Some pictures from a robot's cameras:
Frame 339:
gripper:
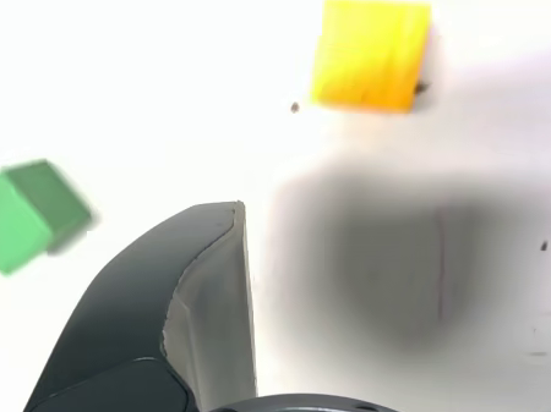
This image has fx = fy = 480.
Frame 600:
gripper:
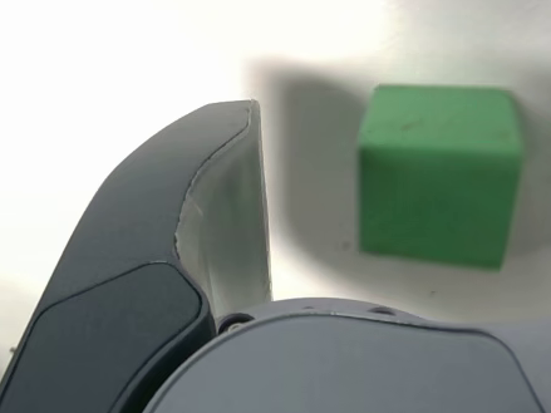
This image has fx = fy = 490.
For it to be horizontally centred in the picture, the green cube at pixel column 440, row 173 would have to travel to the left.
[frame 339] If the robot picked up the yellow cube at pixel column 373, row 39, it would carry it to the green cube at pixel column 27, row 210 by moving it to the left in the frame.
